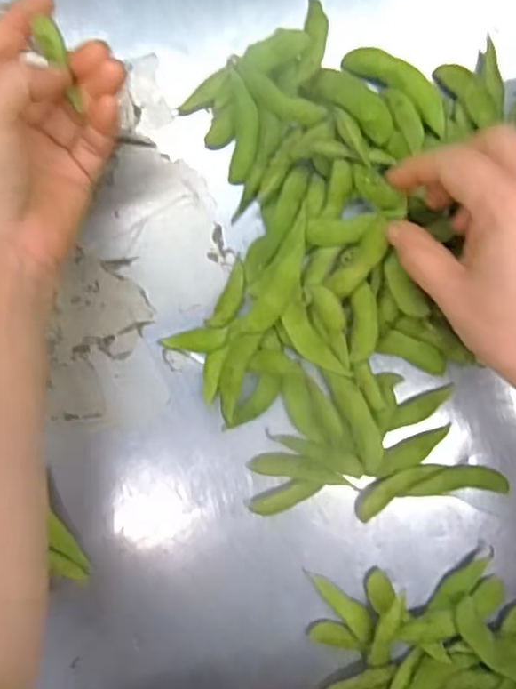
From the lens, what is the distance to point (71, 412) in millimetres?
379

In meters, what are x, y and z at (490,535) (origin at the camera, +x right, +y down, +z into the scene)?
(0.134, 0.112, 0.390)

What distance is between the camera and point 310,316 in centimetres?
37.2

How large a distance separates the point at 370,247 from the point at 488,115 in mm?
97

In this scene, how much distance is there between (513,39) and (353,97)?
0.339ft

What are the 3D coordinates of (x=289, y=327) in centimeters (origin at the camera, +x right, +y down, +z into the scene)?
(1.7, -0.8, 37.0)

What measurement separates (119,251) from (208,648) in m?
0.237

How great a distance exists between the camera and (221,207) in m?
0.385

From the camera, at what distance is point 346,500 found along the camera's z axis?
38.8cm

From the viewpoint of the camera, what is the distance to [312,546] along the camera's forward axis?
0.385m

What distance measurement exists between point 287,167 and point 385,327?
0.334 feet

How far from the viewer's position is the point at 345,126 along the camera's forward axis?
363 millimetres

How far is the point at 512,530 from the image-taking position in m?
0.394

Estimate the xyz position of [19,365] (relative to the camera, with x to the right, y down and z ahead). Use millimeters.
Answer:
(-105, 10, 288)

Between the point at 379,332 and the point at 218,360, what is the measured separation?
0.090 metres

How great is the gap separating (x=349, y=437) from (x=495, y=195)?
0.491 ft

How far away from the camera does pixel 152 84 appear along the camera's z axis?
38.4cm

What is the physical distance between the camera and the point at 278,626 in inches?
14.96
